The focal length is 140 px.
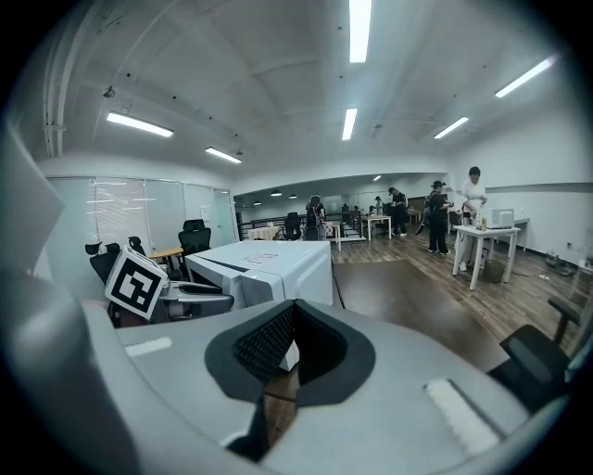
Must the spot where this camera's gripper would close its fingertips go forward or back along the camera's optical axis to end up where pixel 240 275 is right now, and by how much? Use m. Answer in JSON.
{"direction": "forward", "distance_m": 0.143}

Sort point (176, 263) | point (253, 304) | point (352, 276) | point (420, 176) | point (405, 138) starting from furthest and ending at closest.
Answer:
1. point (420, 176)
2. point (405, 138)
3. point (176, 263)
4. point (352, 276)
5. point (253, 304)

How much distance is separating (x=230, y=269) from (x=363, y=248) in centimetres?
389.7

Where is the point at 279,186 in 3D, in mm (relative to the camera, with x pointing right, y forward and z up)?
(-619, 4763, 1590)

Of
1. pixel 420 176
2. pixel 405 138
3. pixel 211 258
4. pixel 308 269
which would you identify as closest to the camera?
pixel 308 269

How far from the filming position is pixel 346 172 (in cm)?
412.7

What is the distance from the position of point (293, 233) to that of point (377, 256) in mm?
2344

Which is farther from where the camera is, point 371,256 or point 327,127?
point 327,127

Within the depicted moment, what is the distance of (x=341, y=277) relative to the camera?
0.72 metres

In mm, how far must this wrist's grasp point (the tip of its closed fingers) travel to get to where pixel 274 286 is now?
114

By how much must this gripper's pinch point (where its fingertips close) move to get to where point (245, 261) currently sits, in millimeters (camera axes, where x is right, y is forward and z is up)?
(-120, 222, -18)

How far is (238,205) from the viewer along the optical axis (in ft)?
18.85

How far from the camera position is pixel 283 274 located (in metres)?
0.24

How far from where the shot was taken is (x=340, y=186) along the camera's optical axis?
17.695 ft

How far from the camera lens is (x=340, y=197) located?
5.47 m

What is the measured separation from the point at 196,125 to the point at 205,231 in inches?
108.32

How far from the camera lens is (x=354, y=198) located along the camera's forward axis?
17.579 ft

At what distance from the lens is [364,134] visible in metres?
3.58

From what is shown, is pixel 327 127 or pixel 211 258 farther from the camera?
pixel 327 127

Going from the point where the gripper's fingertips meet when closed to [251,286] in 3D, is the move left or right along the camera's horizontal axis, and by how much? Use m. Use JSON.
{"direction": "left", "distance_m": 0.074}

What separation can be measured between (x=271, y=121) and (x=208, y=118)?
159.6 centimetres

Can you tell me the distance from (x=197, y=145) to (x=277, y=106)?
248.2 cm

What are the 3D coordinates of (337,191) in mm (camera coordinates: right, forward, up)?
(1653, 5446, 1651)

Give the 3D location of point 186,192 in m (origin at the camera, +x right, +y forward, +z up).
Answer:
(-3.024, 3.188, 1.089)

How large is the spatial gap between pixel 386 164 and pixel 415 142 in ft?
4.73

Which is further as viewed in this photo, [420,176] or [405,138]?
[420,176]

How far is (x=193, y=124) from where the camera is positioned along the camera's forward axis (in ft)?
7.76
